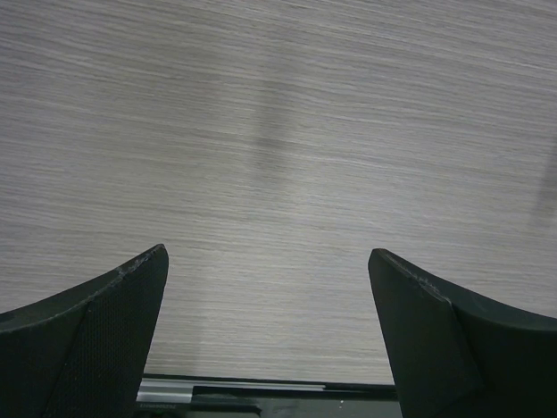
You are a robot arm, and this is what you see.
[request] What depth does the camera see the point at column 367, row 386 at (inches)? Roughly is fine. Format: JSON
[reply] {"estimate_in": 14}
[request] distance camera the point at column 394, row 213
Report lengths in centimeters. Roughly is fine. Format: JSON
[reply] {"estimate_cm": 32}
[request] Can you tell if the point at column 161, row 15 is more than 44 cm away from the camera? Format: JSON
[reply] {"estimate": false}
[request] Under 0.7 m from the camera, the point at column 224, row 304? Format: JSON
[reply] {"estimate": true}
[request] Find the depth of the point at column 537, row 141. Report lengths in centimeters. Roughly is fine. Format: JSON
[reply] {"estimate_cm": 32}
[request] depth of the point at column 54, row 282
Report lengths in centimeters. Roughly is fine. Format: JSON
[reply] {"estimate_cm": 30}
